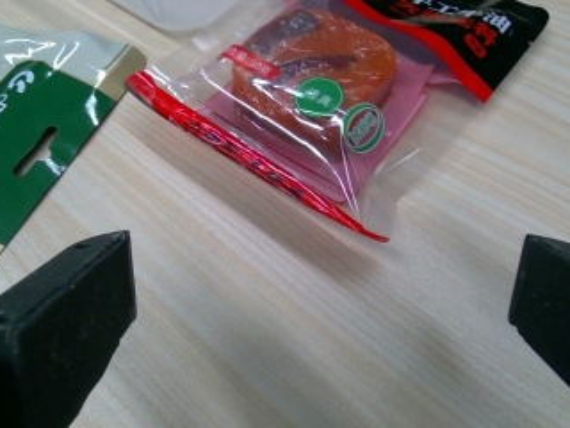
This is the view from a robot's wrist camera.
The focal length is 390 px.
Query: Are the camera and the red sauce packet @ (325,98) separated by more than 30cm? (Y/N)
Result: N
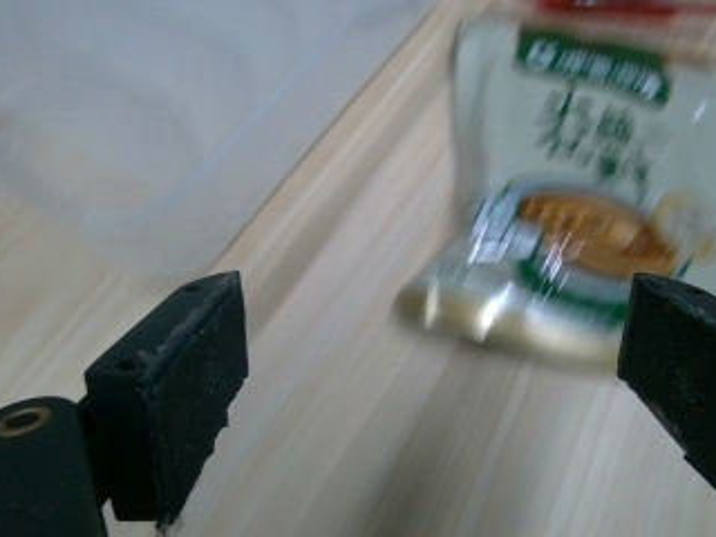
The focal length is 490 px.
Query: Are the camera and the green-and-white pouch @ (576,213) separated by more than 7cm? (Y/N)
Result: Y
